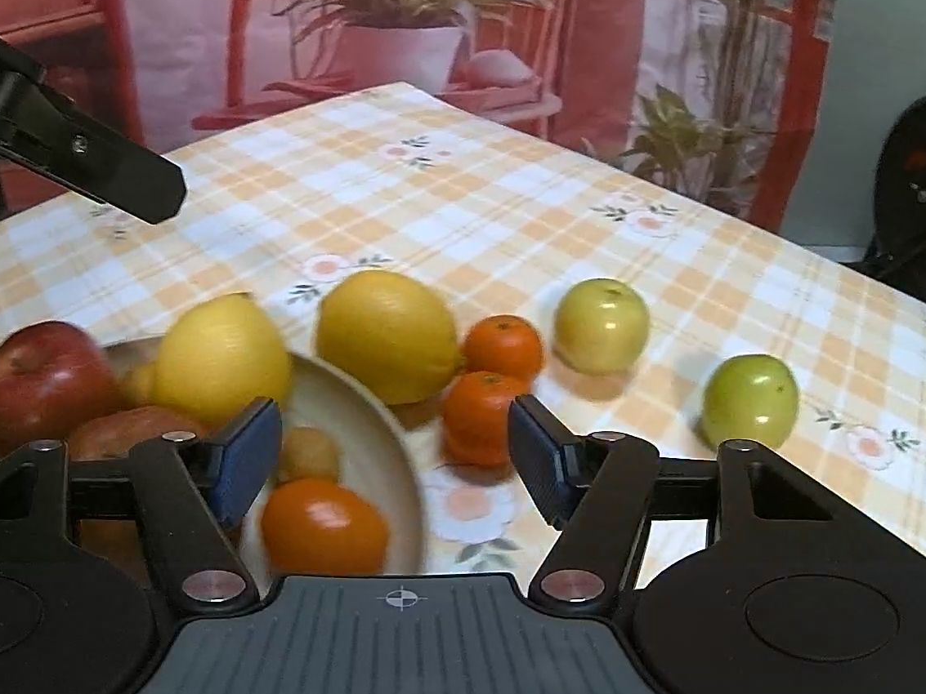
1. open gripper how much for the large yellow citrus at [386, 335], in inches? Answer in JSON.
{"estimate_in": 2.5}
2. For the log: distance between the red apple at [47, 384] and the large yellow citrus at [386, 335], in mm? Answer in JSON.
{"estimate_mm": 133}
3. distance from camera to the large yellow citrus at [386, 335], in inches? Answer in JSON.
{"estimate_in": 9.6}
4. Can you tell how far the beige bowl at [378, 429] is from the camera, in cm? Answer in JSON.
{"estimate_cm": 22.4}
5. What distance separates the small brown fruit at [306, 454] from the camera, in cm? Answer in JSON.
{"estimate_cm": 20.8}
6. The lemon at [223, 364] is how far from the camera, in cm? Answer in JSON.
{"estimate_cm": 21.2}
